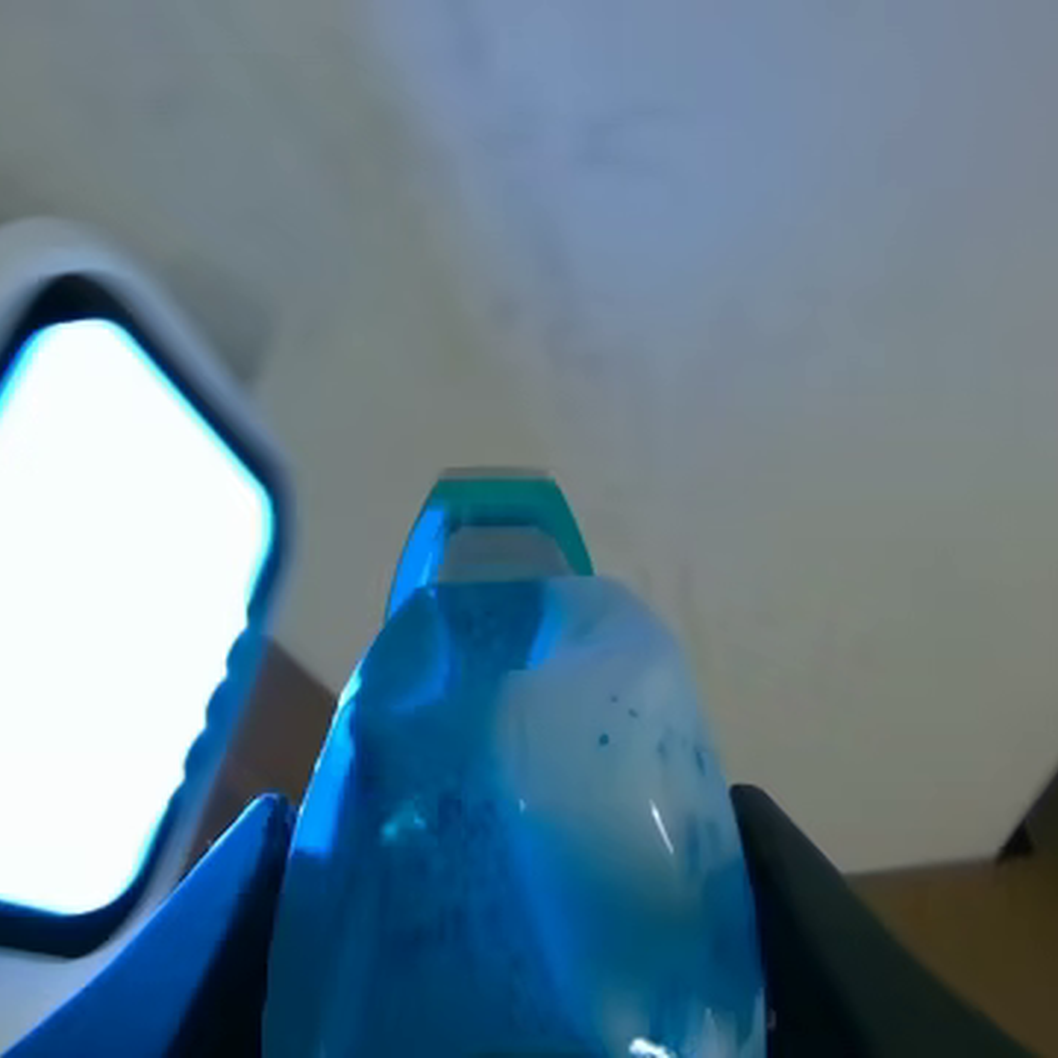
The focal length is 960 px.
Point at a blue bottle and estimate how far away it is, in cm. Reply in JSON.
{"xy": [518, 921], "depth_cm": 6.4}
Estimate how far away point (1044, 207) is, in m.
0.214
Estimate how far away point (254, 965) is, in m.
0.066
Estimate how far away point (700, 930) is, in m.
0.068
